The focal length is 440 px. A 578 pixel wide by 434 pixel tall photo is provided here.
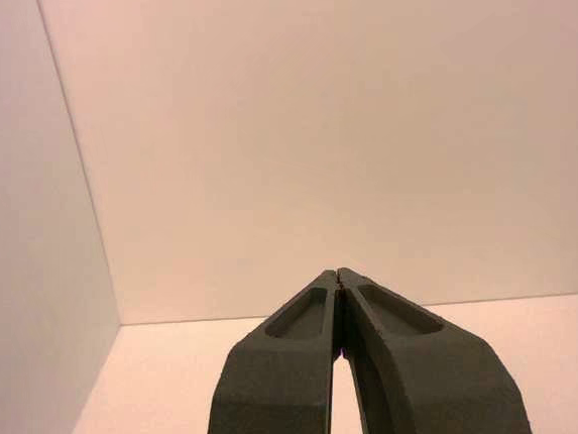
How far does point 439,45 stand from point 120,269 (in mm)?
555

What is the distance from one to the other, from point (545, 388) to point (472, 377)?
630mm

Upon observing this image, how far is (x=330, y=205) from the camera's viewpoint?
641mm

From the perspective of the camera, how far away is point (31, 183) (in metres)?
0.50

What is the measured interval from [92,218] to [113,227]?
0.102ft

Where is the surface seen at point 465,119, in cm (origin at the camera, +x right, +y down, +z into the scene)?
(24.4, -13.4, 58.9)

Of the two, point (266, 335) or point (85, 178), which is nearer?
point (266, 335)

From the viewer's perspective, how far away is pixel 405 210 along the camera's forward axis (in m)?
0.65

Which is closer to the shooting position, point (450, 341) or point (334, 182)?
point (450, 341)

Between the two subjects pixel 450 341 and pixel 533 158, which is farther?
pixel 533 158

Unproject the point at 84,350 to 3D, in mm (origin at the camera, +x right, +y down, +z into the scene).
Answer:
(-277, 182, 605)

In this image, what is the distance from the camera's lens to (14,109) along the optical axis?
1.559 feet

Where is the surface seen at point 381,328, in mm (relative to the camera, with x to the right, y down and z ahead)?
(20, 23, 91)

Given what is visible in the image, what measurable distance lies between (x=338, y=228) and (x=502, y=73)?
31.0 centimetres

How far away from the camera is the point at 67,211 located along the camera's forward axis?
0.57 metres

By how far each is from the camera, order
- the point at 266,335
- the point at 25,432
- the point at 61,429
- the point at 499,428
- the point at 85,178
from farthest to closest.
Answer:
1. the point at 85,178
2. the point at 61,429
3. the point at 25,432
4. the point at 266,335
5. the point at 499,428

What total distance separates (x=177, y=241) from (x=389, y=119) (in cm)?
35.5

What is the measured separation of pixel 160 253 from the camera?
2.195ft

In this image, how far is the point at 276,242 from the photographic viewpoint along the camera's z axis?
0.67m

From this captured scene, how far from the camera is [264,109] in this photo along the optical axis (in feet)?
1.89

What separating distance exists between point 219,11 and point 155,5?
0.07 metres

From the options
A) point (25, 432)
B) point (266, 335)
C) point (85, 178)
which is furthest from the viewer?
point (85, 178)

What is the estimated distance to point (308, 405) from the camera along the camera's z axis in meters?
0.07
